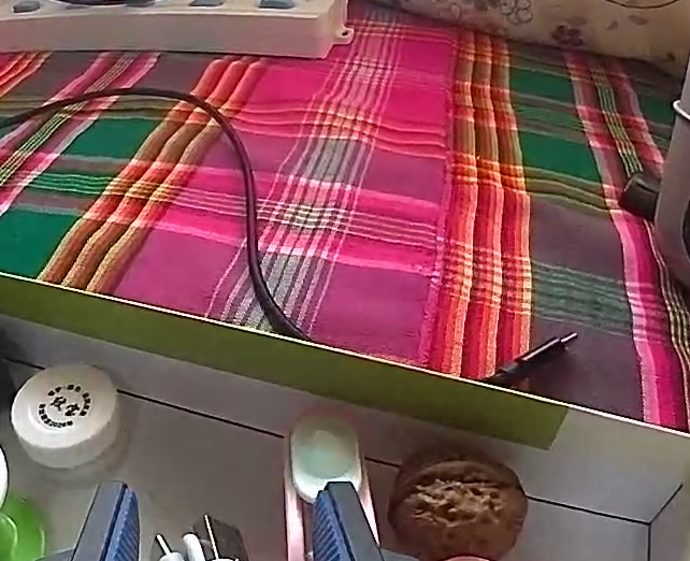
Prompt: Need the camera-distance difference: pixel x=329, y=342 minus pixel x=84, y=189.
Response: approx. -55 mm

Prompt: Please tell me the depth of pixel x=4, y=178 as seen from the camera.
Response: approx. 254 mm

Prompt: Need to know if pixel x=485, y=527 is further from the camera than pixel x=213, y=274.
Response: nope

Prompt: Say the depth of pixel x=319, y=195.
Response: approx. 247 mm

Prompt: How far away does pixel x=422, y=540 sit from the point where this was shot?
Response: approx. 127 mm

